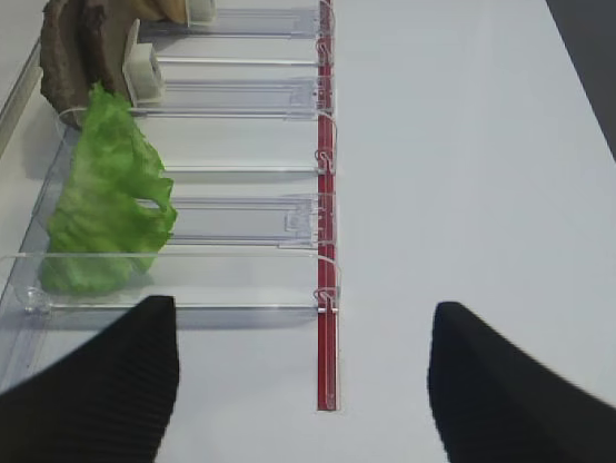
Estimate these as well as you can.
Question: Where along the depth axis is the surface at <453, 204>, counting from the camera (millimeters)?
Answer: 359 mm or so.

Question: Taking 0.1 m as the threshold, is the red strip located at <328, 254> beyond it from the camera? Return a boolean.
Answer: true

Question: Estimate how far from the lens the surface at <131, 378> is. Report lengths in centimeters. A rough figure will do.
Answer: Somewhere near 9 cm.

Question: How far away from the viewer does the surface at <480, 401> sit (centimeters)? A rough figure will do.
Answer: Around 9 cm.

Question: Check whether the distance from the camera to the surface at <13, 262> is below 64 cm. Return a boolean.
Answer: true

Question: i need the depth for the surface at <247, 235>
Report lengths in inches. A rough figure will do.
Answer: About 14 in.

